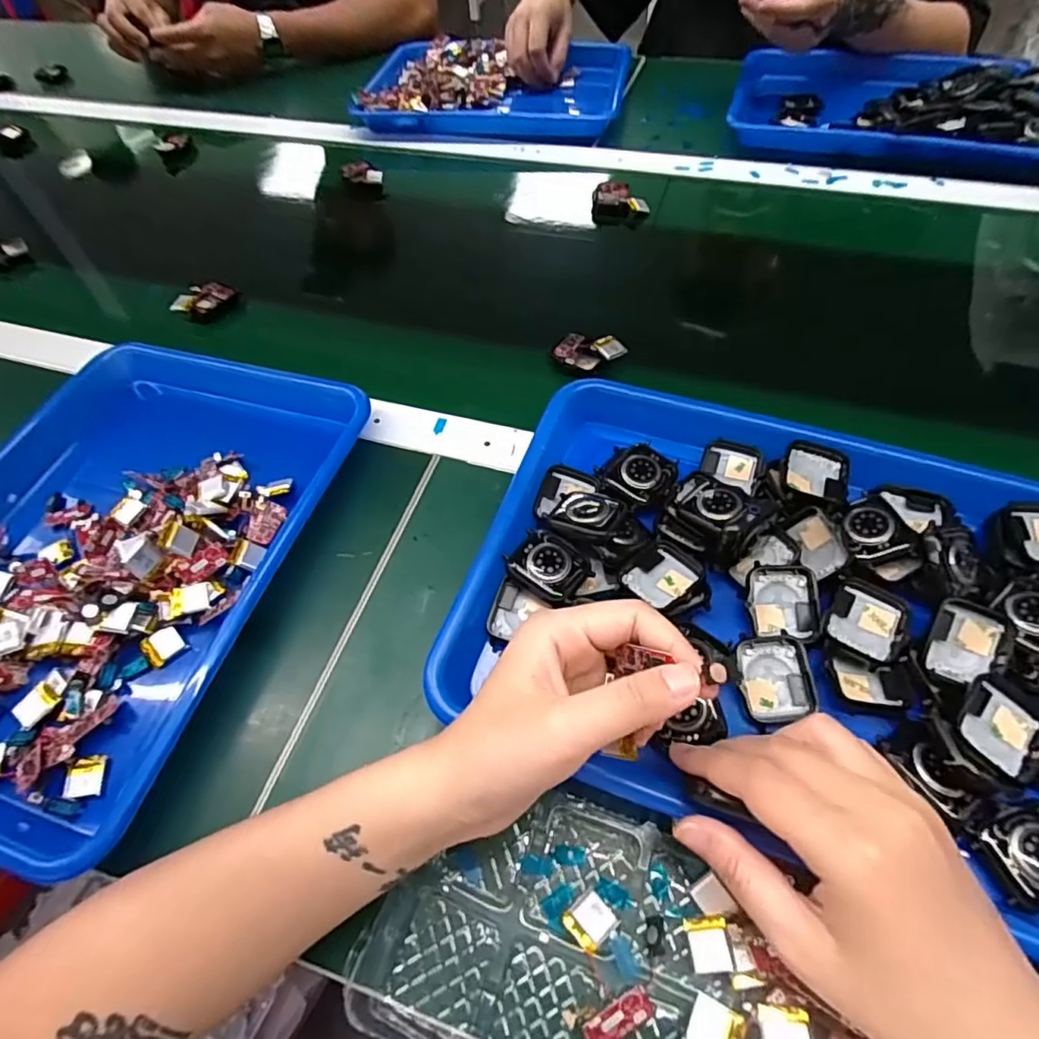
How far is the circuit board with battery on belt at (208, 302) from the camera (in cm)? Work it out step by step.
Edge pixels: (169, 310), (239, 296)
True span ≈ 6.6 cm
Apparent span = √((239 - 169)² + (310 - 296)²) = 71 px
Focal length ≈ 590 px
Depth = focal length × true span / apparent span = 590 × 6.6 / 71 = 54.8 cm
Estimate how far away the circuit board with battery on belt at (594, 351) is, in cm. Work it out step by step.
Edge pixels: (552, 349), (627, 353)
True span ≈ 6.0 cm
Apparent span = √((627 - 552)² + (353 - 349)²) = 75 px
Depth = focal length × true span / apparent span = 590 × 6.0 / 75 = 47.2 cm
